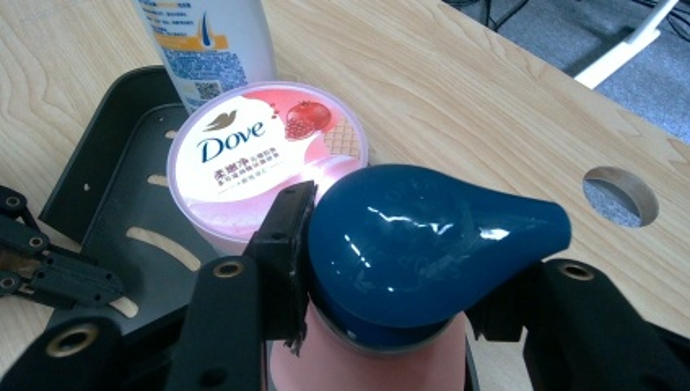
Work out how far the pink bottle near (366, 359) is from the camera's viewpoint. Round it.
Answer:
Approx. 9cm
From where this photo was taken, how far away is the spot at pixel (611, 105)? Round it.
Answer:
Approx. 29cm
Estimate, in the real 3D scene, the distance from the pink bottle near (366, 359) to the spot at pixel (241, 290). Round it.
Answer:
Approx. 4cm
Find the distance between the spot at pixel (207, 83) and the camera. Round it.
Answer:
Approx. 19cm
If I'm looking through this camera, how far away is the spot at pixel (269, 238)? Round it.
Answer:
Approx. 8cm
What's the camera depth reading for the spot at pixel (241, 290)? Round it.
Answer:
Approx. 7cm
